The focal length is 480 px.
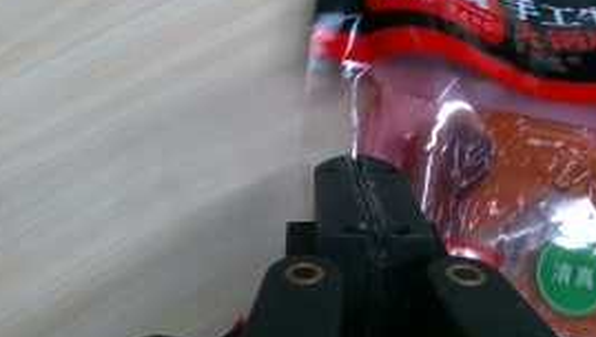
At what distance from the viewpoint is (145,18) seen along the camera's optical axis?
14.9 cm

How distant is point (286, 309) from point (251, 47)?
0.335ft

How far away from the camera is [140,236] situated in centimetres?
12.8

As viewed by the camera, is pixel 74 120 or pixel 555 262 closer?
pixel 555 262

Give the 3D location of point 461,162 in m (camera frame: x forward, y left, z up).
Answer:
(0.118, -0.041, 0.001)

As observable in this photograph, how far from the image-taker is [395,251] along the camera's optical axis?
0.252 ft

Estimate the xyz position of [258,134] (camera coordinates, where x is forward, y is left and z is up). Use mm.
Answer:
(140, 11, 10)

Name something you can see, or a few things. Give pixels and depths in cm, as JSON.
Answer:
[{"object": "red packet", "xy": [508, 176], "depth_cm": 11.5}]

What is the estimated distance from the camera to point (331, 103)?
131 millimetres

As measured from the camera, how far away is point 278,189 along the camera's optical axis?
0.443 ft

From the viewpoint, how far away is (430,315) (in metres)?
0.07

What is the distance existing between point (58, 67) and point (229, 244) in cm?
7.3

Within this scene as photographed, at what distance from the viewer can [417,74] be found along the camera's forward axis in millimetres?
127

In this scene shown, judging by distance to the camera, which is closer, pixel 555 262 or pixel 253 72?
pixel 555 262

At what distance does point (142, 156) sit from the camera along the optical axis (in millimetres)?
135

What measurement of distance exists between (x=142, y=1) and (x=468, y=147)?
0.11m

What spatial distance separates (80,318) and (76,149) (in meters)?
0.04
